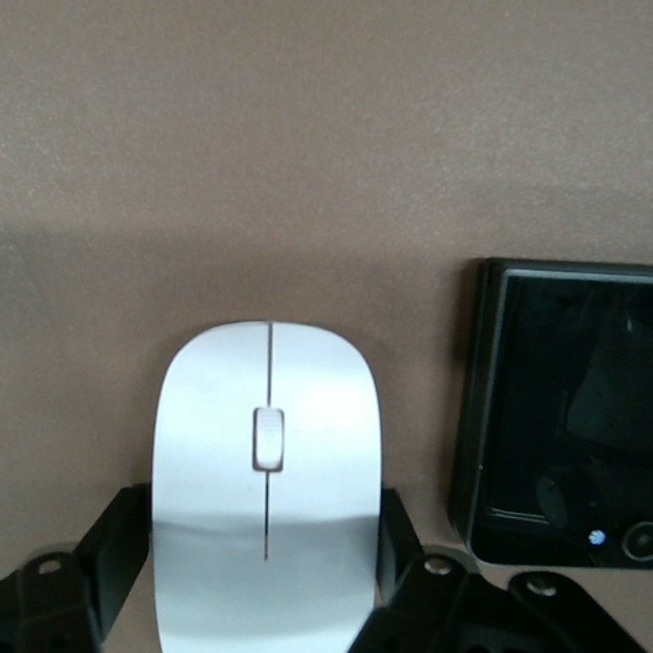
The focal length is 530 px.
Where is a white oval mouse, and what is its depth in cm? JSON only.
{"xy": [267, 476], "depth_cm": 12.7}
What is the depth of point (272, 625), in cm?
13.2
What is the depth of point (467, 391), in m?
0.143
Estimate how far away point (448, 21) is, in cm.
13.0
